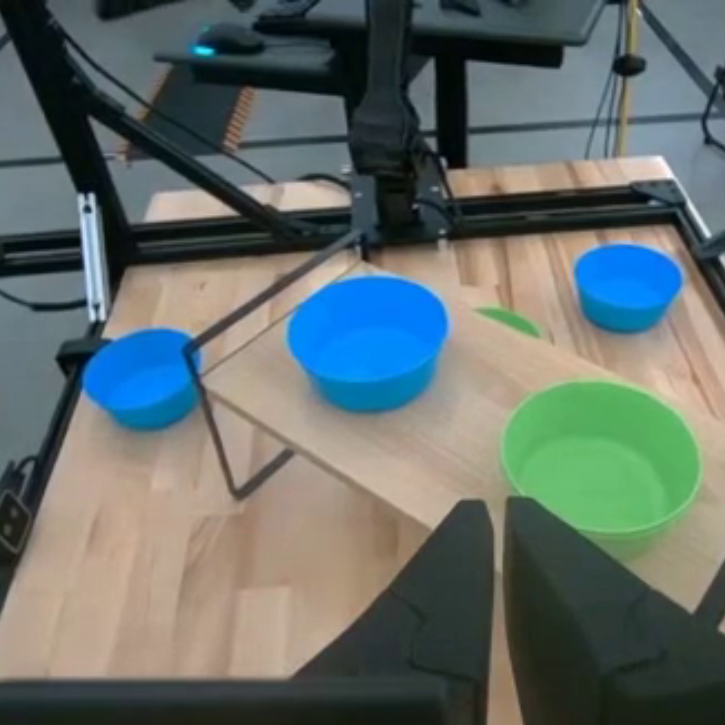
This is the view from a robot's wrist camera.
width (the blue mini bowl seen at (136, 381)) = 101mm
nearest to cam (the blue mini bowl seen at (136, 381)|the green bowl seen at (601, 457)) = the green bowl
